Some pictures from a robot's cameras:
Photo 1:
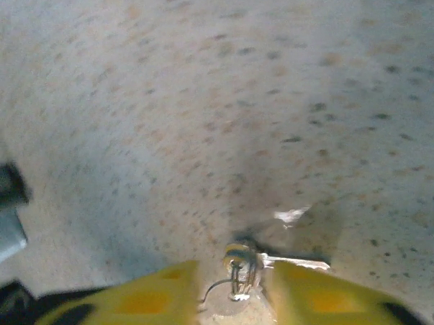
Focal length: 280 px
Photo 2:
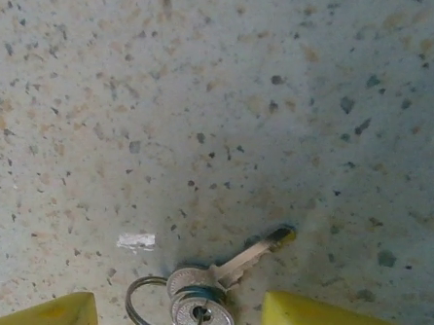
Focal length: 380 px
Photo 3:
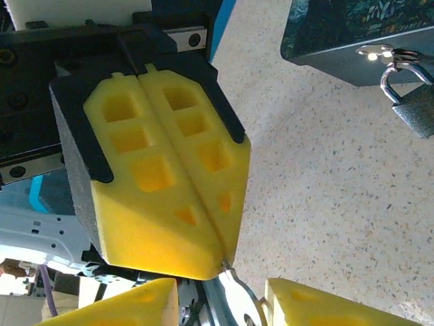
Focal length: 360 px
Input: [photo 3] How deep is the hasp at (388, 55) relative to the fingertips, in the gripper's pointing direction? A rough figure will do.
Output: I'd say 6 inches.
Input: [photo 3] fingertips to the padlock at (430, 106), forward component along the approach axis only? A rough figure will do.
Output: 5 inches from the fingertips.
